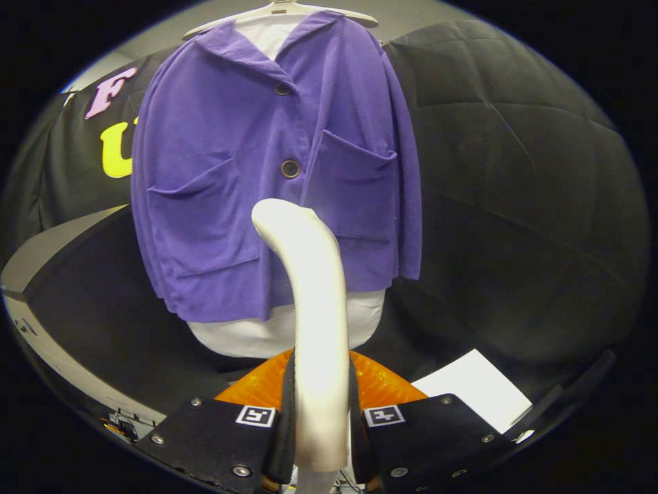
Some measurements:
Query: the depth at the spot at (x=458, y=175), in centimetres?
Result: 58 centimetres
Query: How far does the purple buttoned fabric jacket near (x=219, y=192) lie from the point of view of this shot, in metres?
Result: 0.25 metres
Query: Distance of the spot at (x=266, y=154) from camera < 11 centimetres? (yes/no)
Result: no
